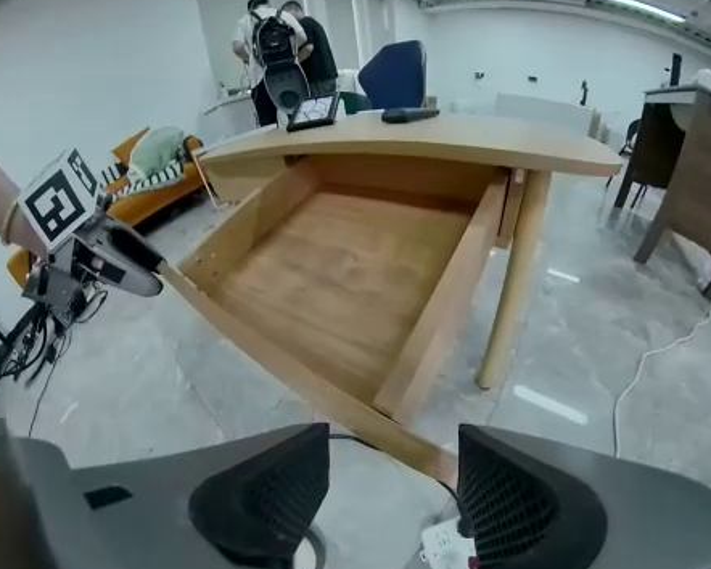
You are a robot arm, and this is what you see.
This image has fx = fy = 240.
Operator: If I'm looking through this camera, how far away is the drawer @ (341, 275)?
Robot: 29 cm.
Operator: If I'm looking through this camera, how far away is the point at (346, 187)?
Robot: 41 cm.
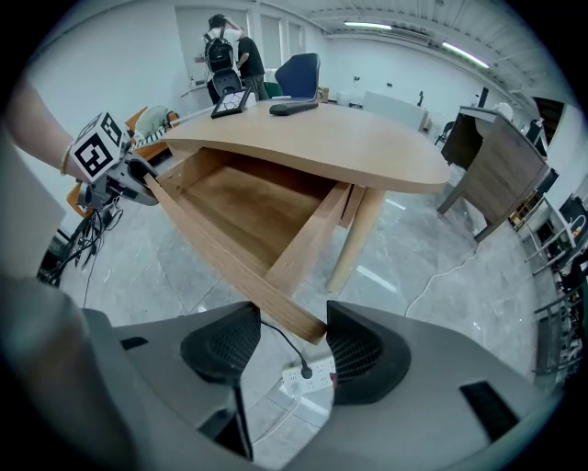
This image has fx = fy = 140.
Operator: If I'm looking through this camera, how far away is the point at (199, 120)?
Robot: 39 cm.
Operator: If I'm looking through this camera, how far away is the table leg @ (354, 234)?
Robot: 25 cm.
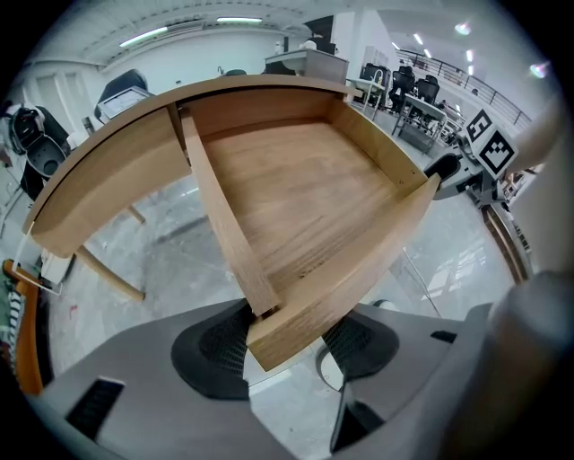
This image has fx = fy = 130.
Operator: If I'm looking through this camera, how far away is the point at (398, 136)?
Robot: 173 cm.
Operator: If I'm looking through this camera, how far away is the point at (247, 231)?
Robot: 15 cm.
